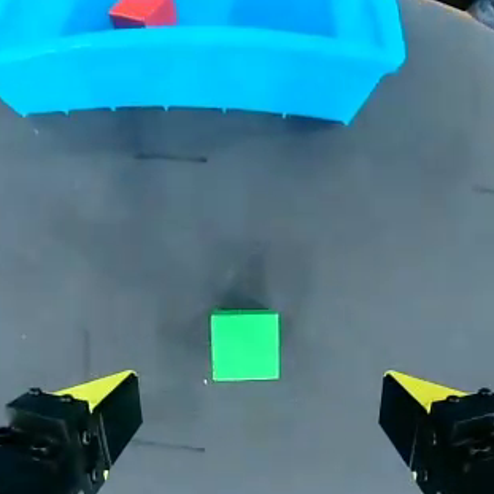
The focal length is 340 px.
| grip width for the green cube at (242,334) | 2.9 cm |
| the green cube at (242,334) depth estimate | 13.7 cm |
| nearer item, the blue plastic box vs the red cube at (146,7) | The red cube |
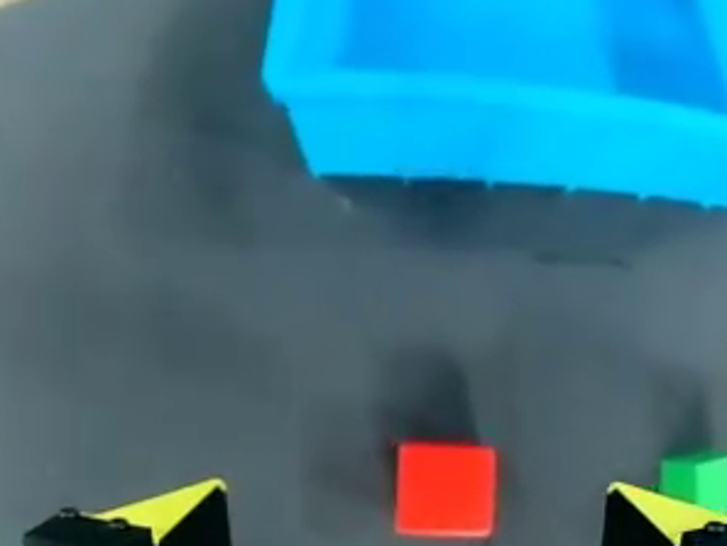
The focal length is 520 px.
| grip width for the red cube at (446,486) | 3.1 cm |
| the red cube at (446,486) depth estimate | 15.4 cm |
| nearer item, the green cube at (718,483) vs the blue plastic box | The green cube |
